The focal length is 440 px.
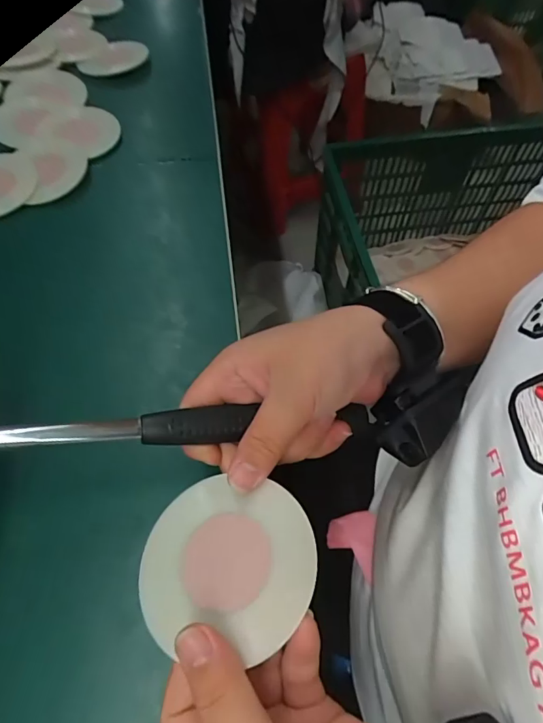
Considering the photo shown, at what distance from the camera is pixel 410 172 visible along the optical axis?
1.08 metres

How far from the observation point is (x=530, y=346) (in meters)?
0.19

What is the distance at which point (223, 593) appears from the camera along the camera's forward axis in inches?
8.17

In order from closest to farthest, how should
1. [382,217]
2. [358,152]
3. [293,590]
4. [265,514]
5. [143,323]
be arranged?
[293,590] < [265,514] < [143,323] < [358,152] < [382,217]

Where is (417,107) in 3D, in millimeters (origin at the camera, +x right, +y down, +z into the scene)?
(459, -800, 1397)

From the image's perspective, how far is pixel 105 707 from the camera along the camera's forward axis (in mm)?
234

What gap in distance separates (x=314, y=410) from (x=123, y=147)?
0.39 meters

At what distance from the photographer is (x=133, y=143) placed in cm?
47.2

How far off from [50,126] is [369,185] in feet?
2.65

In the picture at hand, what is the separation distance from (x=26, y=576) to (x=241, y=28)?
1026 mm

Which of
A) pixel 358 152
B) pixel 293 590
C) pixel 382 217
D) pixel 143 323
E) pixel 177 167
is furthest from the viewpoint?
pixel 382 217

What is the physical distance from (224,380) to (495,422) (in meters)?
0.14

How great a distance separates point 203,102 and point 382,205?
770mm

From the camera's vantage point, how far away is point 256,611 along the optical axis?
0.656 feet

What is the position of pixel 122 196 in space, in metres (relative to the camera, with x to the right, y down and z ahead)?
(-0.148, -0.163, 0.440)

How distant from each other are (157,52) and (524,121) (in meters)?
1.35

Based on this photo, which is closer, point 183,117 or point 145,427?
point 145,427

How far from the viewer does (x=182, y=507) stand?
0.23 metres

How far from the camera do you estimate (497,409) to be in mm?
197

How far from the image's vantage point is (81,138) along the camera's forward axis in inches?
18.41

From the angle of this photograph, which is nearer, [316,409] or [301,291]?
[316,409]

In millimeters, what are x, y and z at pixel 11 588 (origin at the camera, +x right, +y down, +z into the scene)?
(-150, 131, 256)

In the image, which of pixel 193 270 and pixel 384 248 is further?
pixel 384 248
